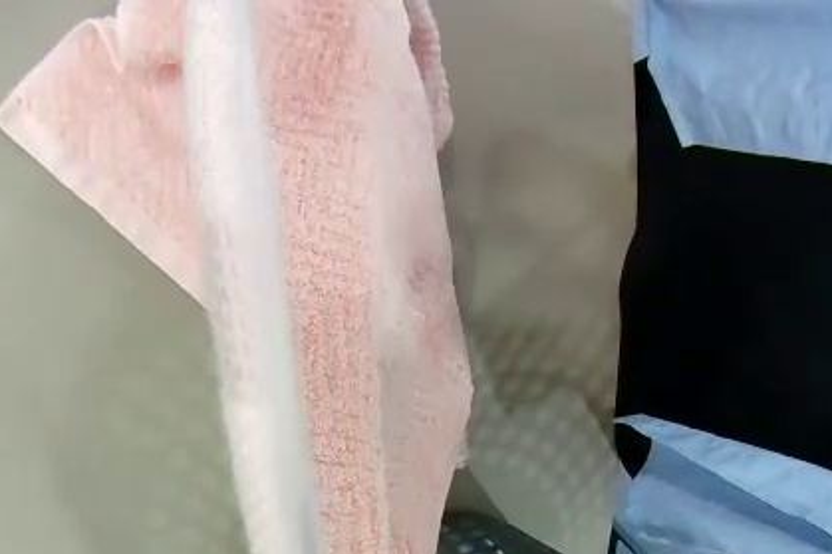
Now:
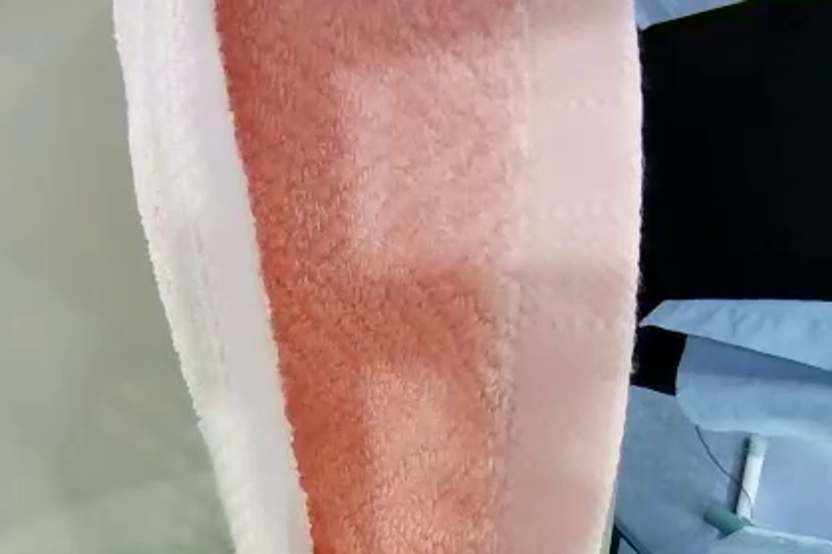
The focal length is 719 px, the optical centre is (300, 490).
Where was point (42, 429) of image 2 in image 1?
[43, 427]
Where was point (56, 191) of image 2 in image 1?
[60, 189]
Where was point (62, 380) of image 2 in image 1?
[63, 378]
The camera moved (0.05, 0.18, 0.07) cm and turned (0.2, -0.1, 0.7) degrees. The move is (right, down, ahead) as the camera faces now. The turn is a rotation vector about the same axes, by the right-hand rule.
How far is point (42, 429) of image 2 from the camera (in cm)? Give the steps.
Same point in image 1: (43, 427)
Lens distortion: too large to triangulate
Estimated depth ≈ 45.6 cm
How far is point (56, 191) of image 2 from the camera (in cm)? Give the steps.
Same point in image 1: (60, 189)
Lens distortion: too large to triangulate
Estimated depth ≈ 40.4 cm
